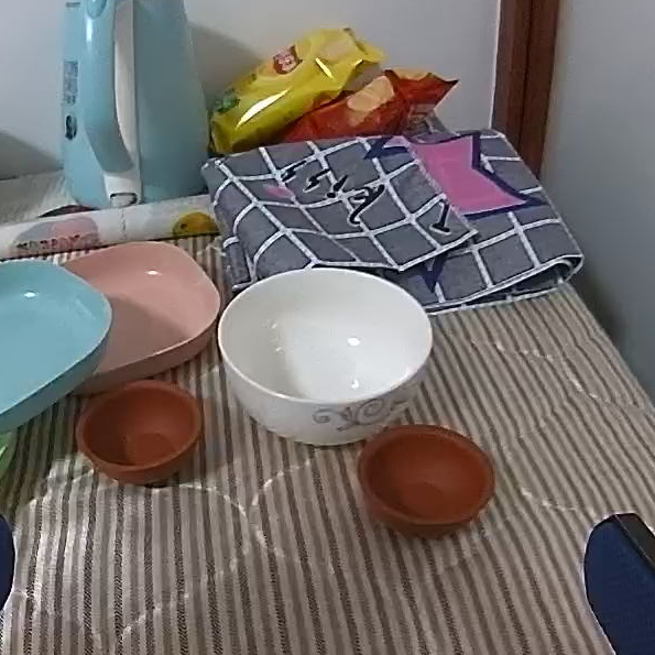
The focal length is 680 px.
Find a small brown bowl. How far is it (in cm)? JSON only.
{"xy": [423, 477], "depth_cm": 36.0}
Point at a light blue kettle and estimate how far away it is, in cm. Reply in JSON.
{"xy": [134, 99], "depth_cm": 54.4}
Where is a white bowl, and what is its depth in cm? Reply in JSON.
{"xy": [325, 352], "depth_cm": 42.9}
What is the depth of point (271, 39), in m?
0.69
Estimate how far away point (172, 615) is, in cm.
30.2
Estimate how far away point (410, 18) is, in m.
0.70
